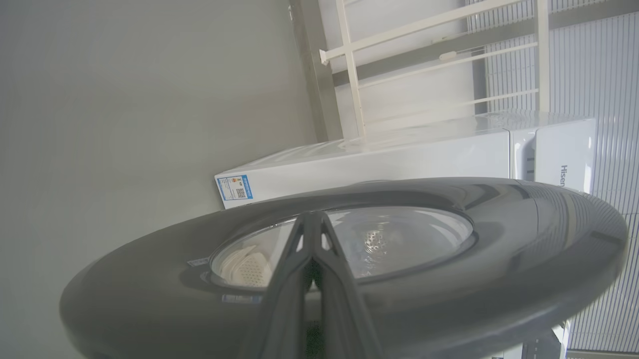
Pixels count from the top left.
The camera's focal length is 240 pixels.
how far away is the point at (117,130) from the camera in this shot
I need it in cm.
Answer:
Looks like 47.4 cm.
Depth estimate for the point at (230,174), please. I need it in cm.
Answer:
Around 64.1 cm.
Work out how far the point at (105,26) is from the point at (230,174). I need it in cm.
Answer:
It comes to 39.4 cm.
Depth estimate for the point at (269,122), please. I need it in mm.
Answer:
Roughly 946 mm from the viewpoint.
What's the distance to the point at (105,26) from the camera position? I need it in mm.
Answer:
It's roughly 460 mm from the lens.
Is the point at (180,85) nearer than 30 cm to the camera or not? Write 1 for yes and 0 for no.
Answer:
0
